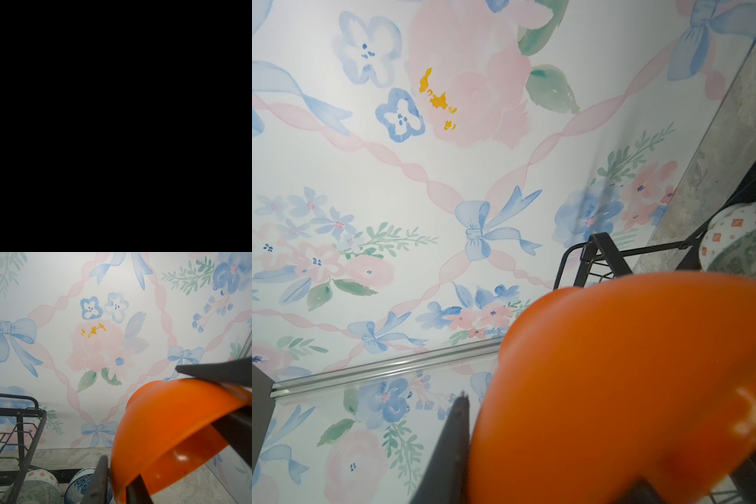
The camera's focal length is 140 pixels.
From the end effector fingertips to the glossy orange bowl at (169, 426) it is 5.1 cm.
